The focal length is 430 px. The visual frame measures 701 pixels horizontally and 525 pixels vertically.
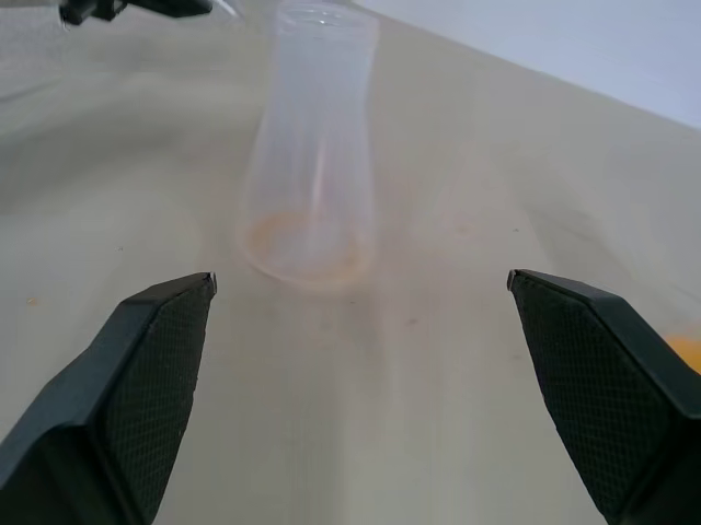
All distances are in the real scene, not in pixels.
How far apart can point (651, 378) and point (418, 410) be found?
14.3 centimetres

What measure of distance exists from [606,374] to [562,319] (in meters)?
0.014

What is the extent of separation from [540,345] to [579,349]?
0.015m

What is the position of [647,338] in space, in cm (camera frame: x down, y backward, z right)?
(1.2, -6.6, 4.7)

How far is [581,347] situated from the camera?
0.074 m

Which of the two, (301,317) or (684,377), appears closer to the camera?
(684,377)

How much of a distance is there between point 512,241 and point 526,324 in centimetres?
22.0

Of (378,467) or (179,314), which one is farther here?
(378,467)

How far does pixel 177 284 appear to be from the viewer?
0.287ft

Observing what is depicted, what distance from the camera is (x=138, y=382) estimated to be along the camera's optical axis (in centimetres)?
6.4

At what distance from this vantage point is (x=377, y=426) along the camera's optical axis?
18.7 centimetres

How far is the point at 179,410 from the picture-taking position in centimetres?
7.9

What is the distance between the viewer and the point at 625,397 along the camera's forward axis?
64 mm

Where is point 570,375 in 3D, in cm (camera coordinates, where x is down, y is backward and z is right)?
(2.1, -7.8, 4.1)

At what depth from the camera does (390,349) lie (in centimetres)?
21.9

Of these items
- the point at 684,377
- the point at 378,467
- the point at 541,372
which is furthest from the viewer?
the point at 378,467

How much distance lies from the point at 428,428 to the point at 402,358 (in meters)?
0.038

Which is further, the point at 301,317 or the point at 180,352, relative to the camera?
the point at 301,317

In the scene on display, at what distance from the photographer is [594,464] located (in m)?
0.071

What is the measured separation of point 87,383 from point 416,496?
14.5cm

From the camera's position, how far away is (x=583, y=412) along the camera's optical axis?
0.074m

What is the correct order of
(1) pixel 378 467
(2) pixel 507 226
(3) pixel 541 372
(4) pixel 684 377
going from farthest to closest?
1. (2) pixel 507 226
2. (1) pixel 378 467
3. (3) pixel 541 372
4. (4) pixel 684 377

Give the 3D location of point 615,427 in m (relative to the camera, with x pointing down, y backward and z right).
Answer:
(0.026, -0.066, 0.042)
